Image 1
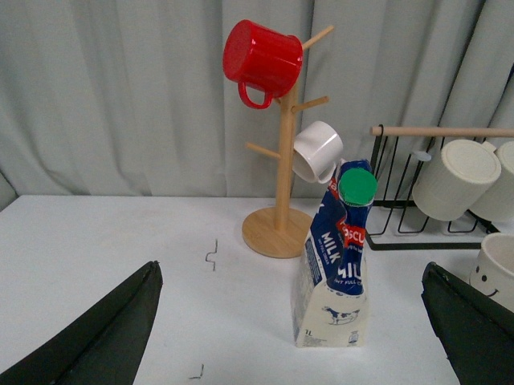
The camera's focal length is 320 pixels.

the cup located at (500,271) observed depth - 349 mm
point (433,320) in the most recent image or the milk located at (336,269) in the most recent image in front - point (433,320) in the most recent image
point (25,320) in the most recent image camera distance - 384 mm
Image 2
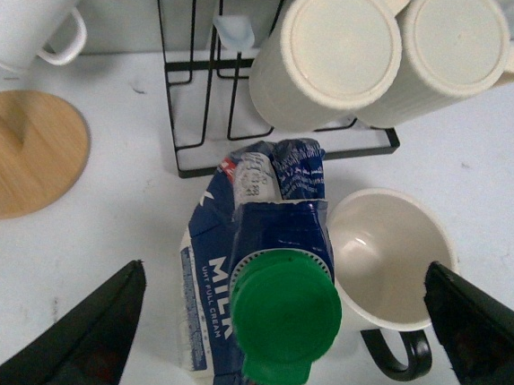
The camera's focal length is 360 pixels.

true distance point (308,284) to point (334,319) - 12 mm
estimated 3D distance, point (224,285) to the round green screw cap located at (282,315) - 87 mm
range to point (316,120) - 238 mm
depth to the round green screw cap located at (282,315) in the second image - 94 mm
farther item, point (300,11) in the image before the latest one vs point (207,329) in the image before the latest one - point (300,11) in the image before the latest one
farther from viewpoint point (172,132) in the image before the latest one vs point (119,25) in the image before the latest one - point (172,132) in the image before the latest one
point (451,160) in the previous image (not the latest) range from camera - 416 mm
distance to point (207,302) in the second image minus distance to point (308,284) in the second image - 86 mm
